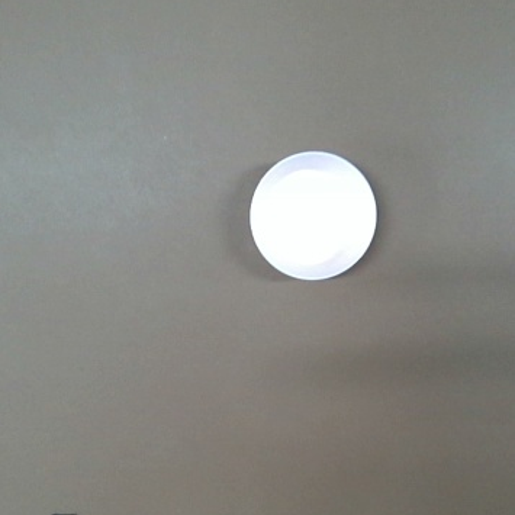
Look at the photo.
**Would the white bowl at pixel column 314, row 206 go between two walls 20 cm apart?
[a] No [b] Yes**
[b]

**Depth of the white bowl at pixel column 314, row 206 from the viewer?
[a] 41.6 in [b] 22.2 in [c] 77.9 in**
[b]

